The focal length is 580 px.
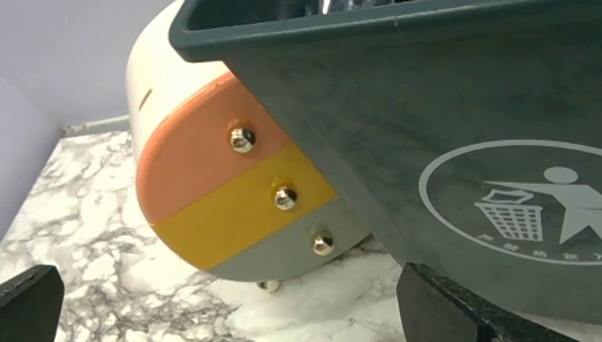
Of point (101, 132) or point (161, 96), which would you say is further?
point (101, 132)

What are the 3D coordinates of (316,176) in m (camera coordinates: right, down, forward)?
(0.012, 0.005, 0.484)

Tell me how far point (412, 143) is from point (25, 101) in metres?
0.909

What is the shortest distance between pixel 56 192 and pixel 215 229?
52.8cm

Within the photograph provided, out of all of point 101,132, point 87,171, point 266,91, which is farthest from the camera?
point 101,132

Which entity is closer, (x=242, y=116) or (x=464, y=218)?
(x=464, y=218)

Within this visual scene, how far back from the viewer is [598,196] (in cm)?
28.8

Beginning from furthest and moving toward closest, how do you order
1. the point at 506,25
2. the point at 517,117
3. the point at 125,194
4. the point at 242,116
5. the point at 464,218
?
the point at 125,194 > the point at 242,116 > the point at 464,218 > the point at 517,117 > the point at 506,25

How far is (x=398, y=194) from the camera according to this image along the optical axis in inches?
13.98

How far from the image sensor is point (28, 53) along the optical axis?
35.61 inches

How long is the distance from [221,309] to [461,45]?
0.464 metres

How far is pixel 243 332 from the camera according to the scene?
58.8 cm

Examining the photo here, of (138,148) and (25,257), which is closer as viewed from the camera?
(138,148)

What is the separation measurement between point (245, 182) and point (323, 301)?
16.8cm

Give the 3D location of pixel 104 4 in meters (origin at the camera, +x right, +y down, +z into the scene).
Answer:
(-0.266, -0.224, 0.768)

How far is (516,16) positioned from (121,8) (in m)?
0.669

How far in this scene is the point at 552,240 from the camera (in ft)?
1.119

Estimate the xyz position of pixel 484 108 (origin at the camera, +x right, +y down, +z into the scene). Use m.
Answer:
(0.078, -0.026, 0.256)

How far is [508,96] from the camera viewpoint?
0.802 ft

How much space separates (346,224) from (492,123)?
0.948 ft

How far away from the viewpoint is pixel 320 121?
0.311 metres

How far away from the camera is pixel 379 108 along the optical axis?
28.1cm

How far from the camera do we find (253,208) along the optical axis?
0.491m
